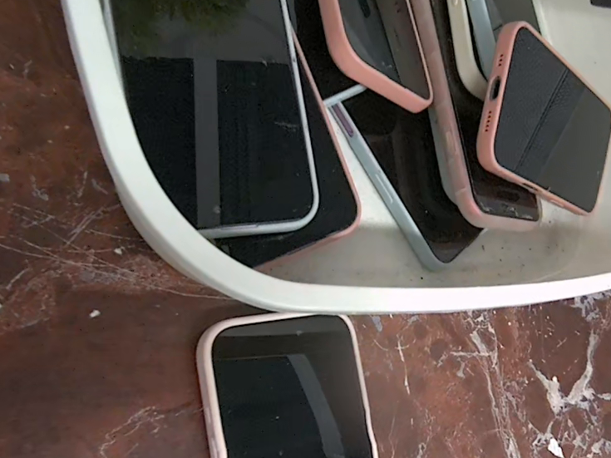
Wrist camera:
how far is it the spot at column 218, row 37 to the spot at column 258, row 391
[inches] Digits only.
6

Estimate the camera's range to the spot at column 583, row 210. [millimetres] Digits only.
362

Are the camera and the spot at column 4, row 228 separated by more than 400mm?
nope

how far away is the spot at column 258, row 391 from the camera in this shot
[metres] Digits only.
0.24

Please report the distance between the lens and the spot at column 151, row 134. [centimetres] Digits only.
24

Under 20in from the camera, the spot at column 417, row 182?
yep

